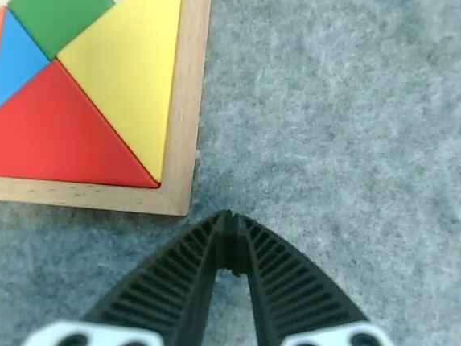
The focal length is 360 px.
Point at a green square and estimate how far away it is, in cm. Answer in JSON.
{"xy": [63, 2], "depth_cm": 14.8}
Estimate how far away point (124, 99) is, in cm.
14.0
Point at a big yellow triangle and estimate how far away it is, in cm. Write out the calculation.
Location: (120, 59)
Endpoints: (58, 58), (173, 70)
Apparent size = sqrt((173 - 58)^2 + (70 - 58)^2) = 116 px
True size: about 4.7 cm
Depth = focal length * true size / apparent size = 360 * 4.7 / 116 = 14.6 cm
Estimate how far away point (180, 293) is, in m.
0.089
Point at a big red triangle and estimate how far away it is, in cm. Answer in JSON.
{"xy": [50, 134], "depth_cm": 14.0}
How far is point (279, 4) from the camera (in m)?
0.150
